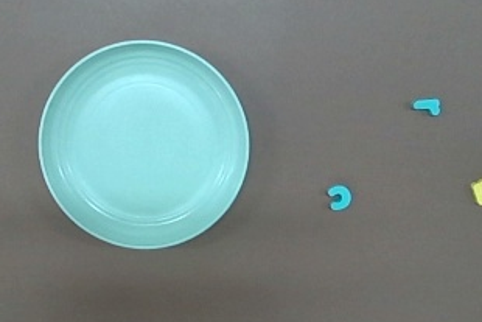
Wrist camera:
Query: Edge to edge, how wide is the green plate at (142, 145)? Use a full sentence.
Result: Side to side, the width of the green plate at (142, 145) is about 19.9 centimetres.
Query: depth from camera for the green plate at (142, 145)
Use a full sentence.
Result: The depth at the green plate at (142, 145) is 58.6 centimetres.
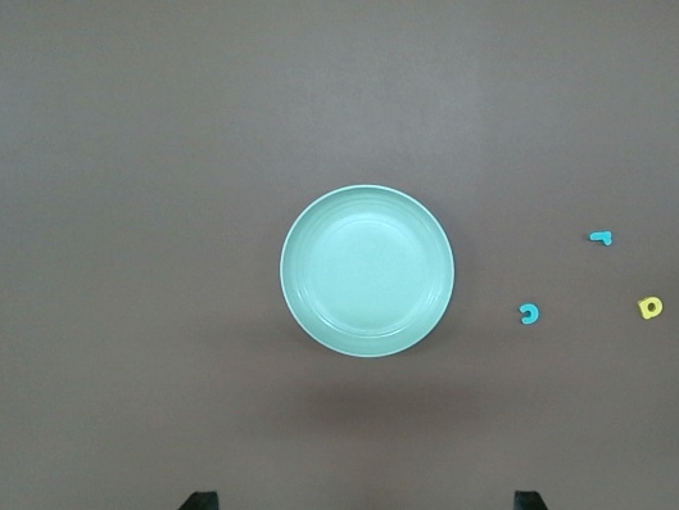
Query: depth from camera for the green plate at (367, 271)
Use a full sentence.
Result: The depth at the green plate at (367, 271) is 58.6 centimetres.
